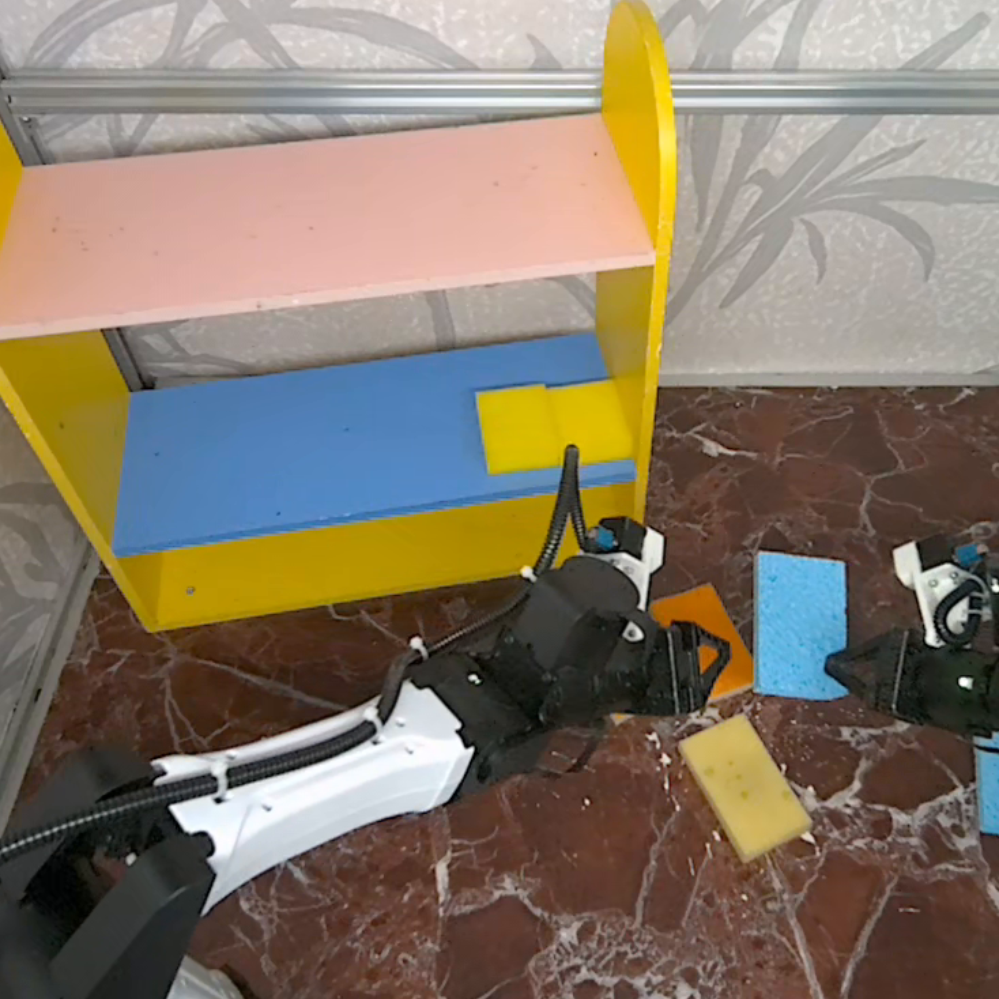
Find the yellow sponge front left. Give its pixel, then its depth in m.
(520, 434), 0.963 m
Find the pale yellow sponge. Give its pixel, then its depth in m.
(732, 775), 0.902 m
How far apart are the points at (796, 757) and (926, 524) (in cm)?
33.2
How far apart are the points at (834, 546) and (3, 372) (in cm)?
80.5
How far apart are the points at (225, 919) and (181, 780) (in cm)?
44.8
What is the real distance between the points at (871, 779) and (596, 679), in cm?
37.1
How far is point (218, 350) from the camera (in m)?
1.246
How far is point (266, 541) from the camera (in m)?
0.936
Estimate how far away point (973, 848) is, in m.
0.880
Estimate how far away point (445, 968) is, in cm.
81.7
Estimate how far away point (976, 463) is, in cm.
116.9
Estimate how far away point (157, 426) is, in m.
0.995
